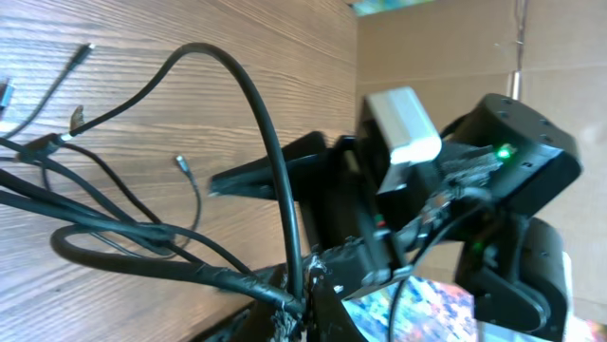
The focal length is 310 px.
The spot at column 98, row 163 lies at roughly 15.4 in from the camera.
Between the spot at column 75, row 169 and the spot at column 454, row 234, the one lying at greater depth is the spot at column 75, row 169.
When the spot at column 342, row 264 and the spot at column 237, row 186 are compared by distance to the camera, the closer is the spot at column 342, row 264.
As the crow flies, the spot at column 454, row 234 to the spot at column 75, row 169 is 16.5 in.
